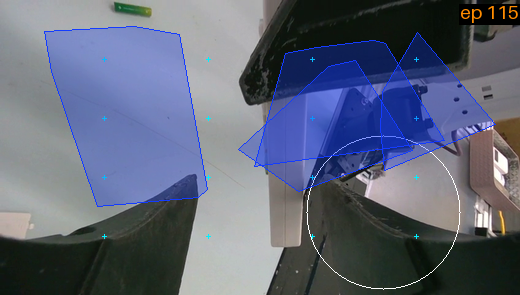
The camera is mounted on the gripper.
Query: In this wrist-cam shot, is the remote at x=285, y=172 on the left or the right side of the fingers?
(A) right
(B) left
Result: A
